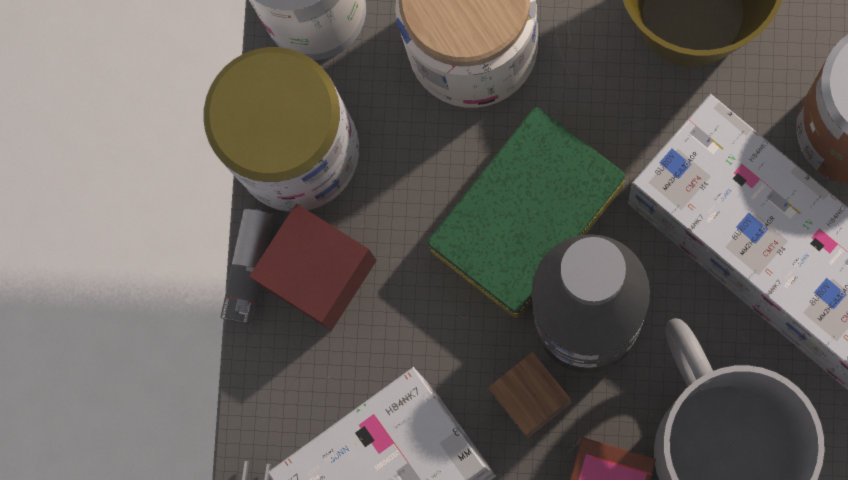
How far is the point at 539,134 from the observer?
113.8 cm

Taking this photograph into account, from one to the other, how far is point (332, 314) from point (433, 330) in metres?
0.064

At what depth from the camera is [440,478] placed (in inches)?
38.65

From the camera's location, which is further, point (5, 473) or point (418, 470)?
point (5, 473)

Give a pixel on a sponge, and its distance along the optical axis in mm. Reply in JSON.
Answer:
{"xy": [525, 209], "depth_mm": 1133}

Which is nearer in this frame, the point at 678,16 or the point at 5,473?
the point at 678,16

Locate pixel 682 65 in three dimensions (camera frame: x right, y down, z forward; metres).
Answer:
(0.151, -0.102, 1.167)

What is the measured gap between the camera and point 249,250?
1154 mm

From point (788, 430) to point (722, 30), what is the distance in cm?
23.5

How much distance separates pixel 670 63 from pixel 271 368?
0.293 metres

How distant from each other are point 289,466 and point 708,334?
28.5 centimetres

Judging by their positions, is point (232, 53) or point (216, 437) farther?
point (232, 53)

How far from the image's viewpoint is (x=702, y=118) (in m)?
1.094

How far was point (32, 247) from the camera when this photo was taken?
208.0 cm

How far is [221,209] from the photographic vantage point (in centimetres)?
207.2

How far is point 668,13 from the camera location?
117.2cm

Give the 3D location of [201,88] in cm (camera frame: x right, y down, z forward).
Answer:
(-23.3, -15.8, 209.2)

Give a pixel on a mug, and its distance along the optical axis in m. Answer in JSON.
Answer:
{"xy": [735, 422], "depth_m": 1.135}

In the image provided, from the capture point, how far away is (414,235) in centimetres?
116.7
